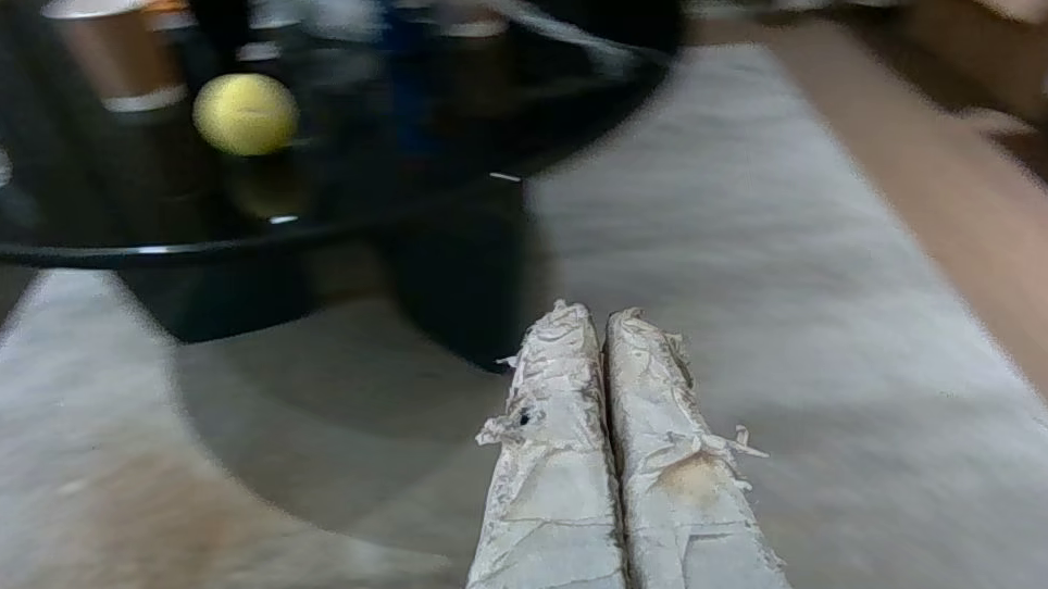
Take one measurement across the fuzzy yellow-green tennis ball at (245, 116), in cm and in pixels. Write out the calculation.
Real span ≈ 6.5 cm
Opposite edges: (245, 74), (245, 155)
Span in pixels = 155 - 74 = 81 px
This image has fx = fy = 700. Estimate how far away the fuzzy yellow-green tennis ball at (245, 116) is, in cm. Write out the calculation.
Distance = focal length * real span / span in pixels = 700 * 6.5 / 81 = 56.2 cm
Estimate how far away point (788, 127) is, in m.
1.45
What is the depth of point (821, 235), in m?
1.20
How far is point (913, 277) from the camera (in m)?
1.11
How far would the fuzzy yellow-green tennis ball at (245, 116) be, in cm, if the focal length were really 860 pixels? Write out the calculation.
Distance = focal length * real span / span in pixels = 860 * 6.5 / 81 = 69.0 cm
